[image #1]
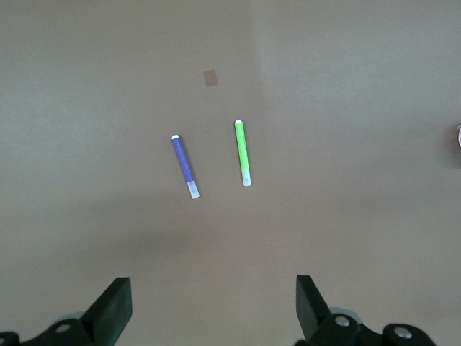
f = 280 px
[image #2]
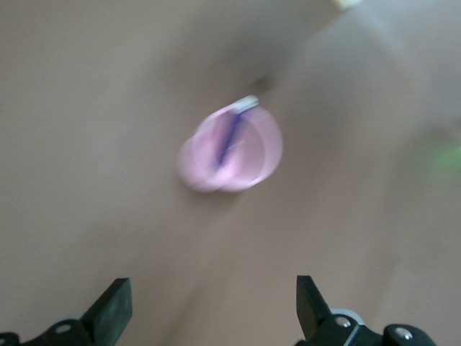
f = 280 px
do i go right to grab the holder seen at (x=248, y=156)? Yes.
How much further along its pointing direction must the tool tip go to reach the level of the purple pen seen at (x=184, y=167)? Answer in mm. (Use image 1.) 406
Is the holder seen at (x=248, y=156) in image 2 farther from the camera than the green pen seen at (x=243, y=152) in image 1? No.
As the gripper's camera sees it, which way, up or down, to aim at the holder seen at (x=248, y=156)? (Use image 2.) up
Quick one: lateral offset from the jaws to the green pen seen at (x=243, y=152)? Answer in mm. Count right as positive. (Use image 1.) 32
